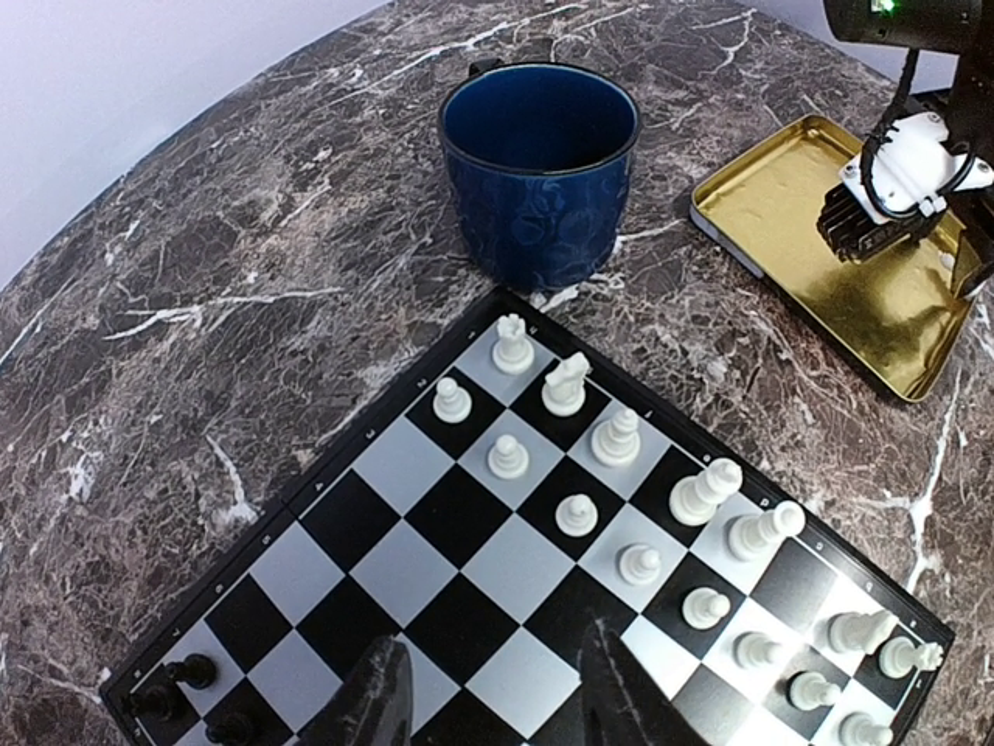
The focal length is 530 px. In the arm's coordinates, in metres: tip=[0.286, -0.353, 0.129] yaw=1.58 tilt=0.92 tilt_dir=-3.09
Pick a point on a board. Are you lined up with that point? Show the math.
Board: pixel (398, 540)
Going straight down, the gripper lands at: (510, 650)
Error right in the picture ≈ -0.044 m
Error up in the picture ≈ 0.043 m
Picture right, in the arm's axes = (cos(yaw), sin(yaw)) = (cos(1.58), sin(1.58)) = (-0.009, 1.000)
Picture up, in the arm's axes = (-sin(yaw), cos(yaw)) = (-1.000, -0.009)
Move = error right × picture right + error up × picture up = -0.044 × (-0.009, 1.000) + 0.043 × (-1.000, -0.009) = (-0.043, -0.044) m
Goal = tip + move = (0.286, -0.353) + (-0.043, -0.044) = (0.243, -0.397) m
Length of the move = √((-0.043)² + (-0.044)²) = 0.062 m
Lined up (within 0.02 m)? 0.062 ≥ 0.02, so no
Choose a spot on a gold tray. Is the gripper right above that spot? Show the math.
Gold tray: pixel (889, 311)
Going straight down, the gripper lands at: (510, 650)
Error right in the picture ≈ 0.225 m
Error up in the picture ≈ 0.152 m
Picture right, in the arm's axes = (cos(yaw), sin(yaw)) = (cos(1.58), sin(1.58)) = (-0.009, 1.000)
Picture up, in the arm's axes = (-sin(yaw), cos(yaw)) = (-1.000, -0.009)
Move = error right × picture right + error up × picture up = 0.225 × (-0.009, 1.000) + 0.152 × (-1.000, -0.009) = (-0.154, 0.224) m
Goal = tip + move = (0.286, -0.353) + (-0.154, 0.224) = (0.132, -0.129) m
Length of the move = √((-0.154)² + 0.224²) = 0.272 m
Lined up (within 0.02 m)? 0.272 ≥ 0.02, so no
